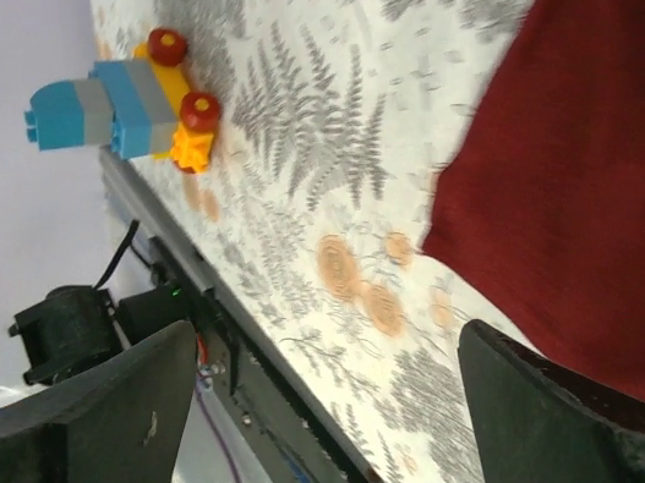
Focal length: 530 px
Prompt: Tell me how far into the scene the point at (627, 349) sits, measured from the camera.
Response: 166 millimeters

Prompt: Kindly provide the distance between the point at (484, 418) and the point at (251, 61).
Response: 268 millimeters

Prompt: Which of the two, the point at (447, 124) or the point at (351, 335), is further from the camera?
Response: the point at (351, 335)

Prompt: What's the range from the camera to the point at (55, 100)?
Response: 348 millimeters

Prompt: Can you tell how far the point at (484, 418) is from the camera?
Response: 122 millimeters

